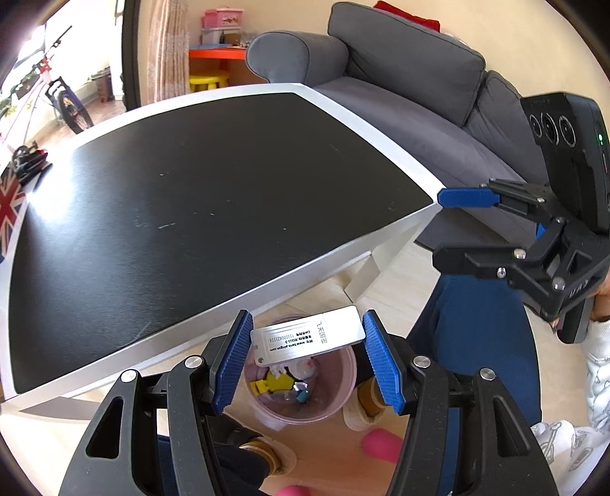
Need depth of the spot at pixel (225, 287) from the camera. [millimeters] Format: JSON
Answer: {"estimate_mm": 189}
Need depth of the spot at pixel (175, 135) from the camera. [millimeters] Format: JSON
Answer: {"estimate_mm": 302}
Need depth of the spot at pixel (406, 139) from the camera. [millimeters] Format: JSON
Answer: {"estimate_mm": 577}
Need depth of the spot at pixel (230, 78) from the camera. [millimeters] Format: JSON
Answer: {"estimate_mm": 1272}
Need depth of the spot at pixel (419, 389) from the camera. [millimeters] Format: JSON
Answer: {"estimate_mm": 65}
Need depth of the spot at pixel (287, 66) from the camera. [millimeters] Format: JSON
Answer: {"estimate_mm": 539}
